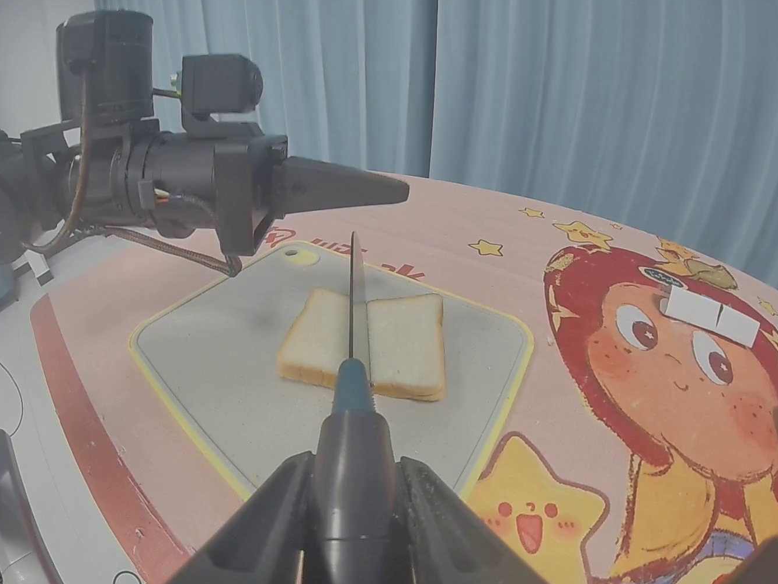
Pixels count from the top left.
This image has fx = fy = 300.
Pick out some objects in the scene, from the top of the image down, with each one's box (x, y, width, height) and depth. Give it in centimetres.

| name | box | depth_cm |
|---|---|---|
| gray cutting board | [132, 242, 401, 255] | 19.3 |
| bread slice | [276, 288, 170, 113] | 18.7 |

